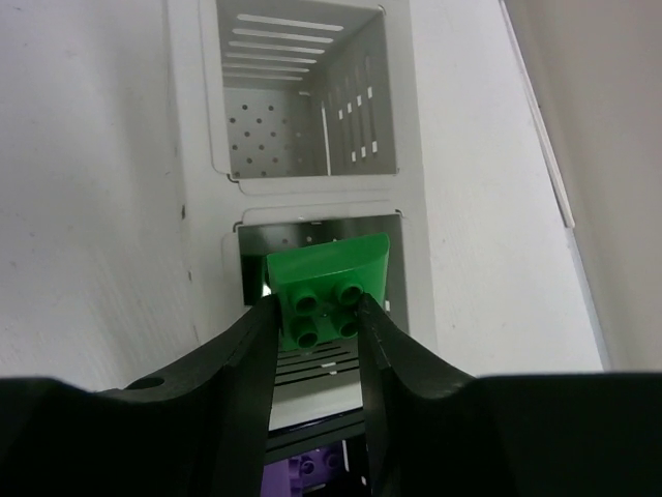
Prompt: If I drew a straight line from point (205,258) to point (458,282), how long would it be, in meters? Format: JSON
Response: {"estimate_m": 0.263}

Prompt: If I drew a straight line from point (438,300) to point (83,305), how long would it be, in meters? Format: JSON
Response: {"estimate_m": 0.267}

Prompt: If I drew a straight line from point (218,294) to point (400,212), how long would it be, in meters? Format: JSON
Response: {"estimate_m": 0.088}

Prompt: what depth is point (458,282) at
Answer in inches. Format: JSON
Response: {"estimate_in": 14.3}

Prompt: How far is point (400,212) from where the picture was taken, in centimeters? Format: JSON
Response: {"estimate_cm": 18.7}

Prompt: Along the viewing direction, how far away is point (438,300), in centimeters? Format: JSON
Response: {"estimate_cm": 35.5}

